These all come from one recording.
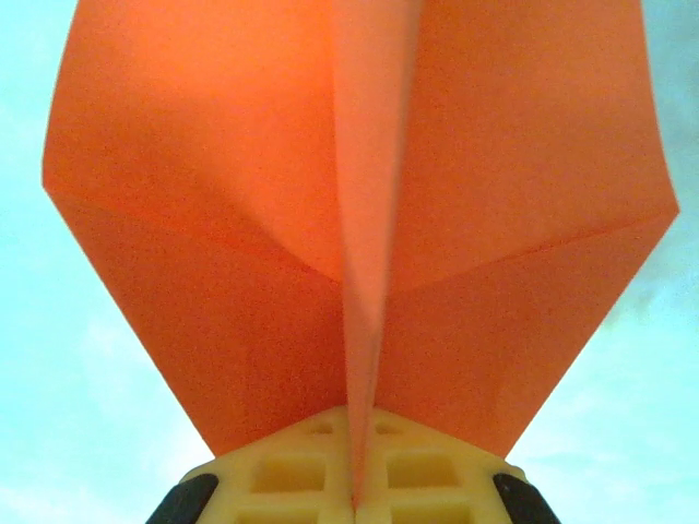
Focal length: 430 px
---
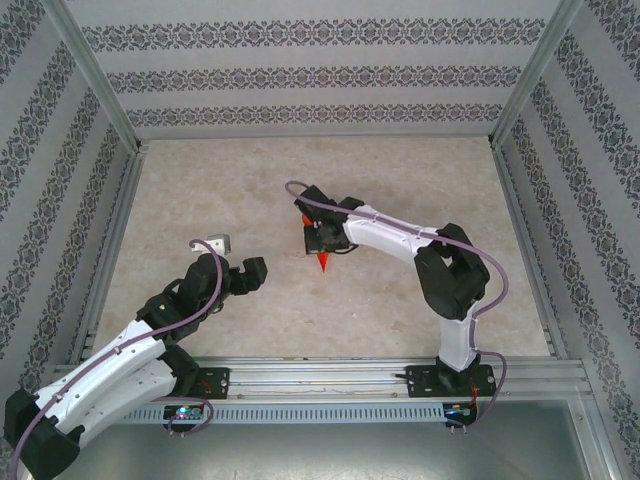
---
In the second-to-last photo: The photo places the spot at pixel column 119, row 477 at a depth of 0.168 meters.
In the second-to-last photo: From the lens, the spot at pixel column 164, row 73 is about 0.124 meters away.
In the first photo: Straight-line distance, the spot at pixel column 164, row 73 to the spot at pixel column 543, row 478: 0.178 meters.
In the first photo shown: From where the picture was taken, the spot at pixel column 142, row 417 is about 0.163 meters away.
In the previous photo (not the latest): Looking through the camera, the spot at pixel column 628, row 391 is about 0.139 meters away.
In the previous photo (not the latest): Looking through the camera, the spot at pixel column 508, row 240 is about 0.123 meters away.
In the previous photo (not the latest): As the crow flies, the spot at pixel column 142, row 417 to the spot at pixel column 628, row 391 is 0.173 meters.
